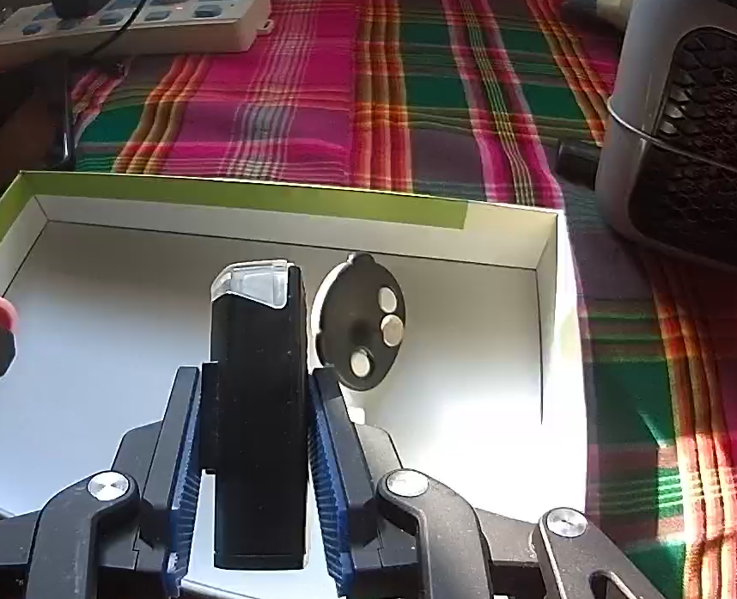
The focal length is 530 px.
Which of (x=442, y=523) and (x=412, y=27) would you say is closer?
(x=442, y=523)

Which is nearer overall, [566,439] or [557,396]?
[566,439]

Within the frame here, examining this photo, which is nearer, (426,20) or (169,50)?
(169,50)

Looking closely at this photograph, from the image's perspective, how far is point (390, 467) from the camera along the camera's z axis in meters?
0.09

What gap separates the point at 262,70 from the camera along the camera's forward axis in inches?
12.43

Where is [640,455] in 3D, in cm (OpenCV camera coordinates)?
(10.6, 5.9, 17.6)

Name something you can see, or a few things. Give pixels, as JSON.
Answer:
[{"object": "clear cap", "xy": [257, 286]}]

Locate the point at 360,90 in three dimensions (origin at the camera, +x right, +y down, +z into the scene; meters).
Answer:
(-0.002, -0.124, 0.301)

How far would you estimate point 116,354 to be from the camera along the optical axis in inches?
7.59

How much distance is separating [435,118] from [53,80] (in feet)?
0.86

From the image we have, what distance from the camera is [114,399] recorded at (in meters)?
0.18

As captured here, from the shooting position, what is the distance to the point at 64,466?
16.5 centimetres

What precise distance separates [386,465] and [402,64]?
0.29 m

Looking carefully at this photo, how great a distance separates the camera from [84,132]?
0.28 m

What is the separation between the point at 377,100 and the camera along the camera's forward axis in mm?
296

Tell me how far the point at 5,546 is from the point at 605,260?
240 mm

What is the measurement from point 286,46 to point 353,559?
34.1 centimetres

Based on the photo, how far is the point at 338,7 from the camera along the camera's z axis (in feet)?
1.22
